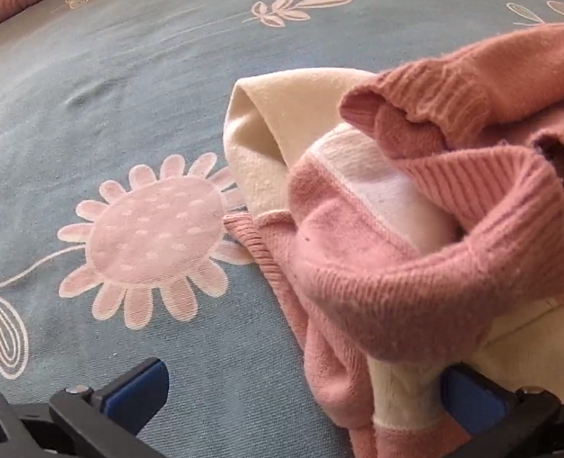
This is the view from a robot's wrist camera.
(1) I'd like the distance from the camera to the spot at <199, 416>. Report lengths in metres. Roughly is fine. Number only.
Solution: 0.19
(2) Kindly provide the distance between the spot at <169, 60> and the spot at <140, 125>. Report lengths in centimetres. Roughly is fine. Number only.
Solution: 10
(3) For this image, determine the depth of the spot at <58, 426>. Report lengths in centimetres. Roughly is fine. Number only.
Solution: 8
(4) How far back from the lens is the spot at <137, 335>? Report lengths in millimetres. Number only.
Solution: 221
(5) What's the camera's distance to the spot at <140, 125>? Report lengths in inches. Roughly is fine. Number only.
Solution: 13
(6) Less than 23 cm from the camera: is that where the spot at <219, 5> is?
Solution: No.
